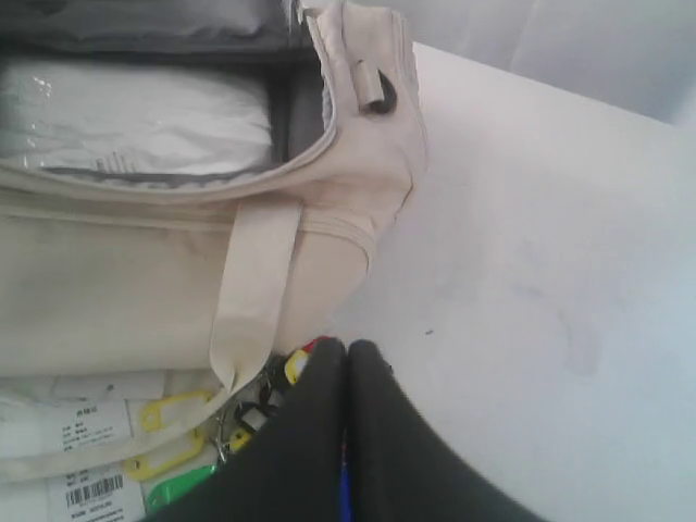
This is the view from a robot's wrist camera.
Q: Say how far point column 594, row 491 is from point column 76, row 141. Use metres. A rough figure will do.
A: 0.44 metres.
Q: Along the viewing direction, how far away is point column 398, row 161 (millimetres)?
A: 346 millimetres.
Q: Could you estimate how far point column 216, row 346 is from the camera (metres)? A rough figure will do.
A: 0.33 metres.
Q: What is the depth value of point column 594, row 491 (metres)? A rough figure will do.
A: 0.36 metres.
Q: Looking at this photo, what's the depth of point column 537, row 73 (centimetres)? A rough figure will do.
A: 79 centimetres.
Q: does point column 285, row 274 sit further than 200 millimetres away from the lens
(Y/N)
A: Y.
